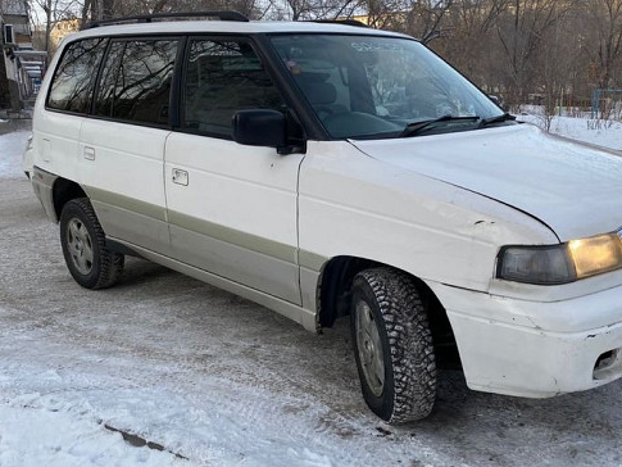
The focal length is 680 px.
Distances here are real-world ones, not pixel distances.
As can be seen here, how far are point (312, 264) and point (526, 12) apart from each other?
26610 millimetres

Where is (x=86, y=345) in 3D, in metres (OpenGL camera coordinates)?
(-1.34, -0.67, -4.12)

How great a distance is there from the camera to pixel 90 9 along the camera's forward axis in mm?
20785

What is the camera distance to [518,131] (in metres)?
3.74

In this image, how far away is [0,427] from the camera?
10.1 feet

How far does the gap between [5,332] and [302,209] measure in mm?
2281

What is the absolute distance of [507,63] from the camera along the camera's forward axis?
25234mm

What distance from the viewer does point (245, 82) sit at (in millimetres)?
3741

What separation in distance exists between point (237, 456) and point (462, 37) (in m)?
24.8

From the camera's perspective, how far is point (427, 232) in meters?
2.77

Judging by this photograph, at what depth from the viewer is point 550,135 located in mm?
3887

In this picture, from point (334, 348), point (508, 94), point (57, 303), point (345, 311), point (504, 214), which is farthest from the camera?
point (508, 94)

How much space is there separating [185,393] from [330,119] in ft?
5.10

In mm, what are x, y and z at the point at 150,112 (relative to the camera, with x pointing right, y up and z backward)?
(-1005, 760, -4335)

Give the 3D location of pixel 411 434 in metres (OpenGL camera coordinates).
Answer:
(0.45, -0.91, -3.05)

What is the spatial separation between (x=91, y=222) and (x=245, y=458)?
269cm

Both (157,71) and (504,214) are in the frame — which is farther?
(157,71)

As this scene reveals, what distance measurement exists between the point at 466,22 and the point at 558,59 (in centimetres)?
531

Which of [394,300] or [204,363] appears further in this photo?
[204,363]

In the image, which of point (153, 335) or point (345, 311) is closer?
point (345, 311)

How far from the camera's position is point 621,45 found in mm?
27093

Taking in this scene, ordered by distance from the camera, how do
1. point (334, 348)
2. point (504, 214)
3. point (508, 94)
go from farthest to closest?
point (508, 94), point (334, 348), point (504, 214)

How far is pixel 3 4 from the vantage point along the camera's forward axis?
2012 cm
